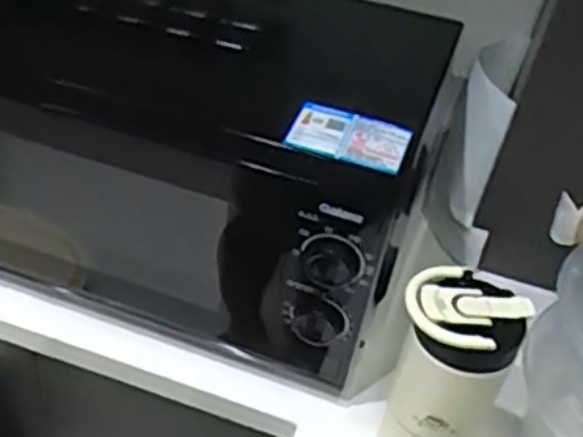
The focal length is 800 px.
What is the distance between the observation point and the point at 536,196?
2.876 ft

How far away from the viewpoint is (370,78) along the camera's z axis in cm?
91.3

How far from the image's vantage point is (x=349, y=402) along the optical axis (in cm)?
78.9

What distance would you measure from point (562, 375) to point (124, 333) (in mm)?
414

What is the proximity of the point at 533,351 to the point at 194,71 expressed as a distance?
1.421 feet

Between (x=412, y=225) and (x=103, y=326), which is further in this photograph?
(x=412, y=225)

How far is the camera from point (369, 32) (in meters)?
0.887

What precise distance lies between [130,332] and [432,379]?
1.039ft

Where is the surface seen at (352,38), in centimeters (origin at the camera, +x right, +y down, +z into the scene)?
(6.5, -19.4, 88.8)

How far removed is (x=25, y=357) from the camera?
84.2cm

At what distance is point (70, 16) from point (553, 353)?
59.0 cm

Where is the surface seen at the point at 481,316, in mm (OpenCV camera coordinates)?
(143, 75, 623)

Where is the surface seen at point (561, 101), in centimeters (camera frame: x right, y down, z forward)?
(26.3, -11.4, 82.5)

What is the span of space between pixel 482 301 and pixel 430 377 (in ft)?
0.240

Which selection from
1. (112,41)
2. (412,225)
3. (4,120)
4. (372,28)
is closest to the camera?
(4,120)

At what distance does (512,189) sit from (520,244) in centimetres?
6.5

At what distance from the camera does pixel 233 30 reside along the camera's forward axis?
2.721 feet

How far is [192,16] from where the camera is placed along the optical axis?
2.677 feet

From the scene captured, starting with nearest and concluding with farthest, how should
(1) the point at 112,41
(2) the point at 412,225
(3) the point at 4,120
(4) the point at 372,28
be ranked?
1. (3) the point at 4,120
2. (1) the point at 112,41
3. (4) the point at 372,28
4. (2) the point at 412,225

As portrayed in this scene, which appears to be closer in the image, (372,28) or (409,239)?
(372,28)

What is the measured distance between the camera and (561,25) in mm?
782

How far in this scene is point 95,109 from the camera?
2.222 ft

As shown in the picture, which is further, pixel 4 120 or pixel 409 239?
pixel 409 239
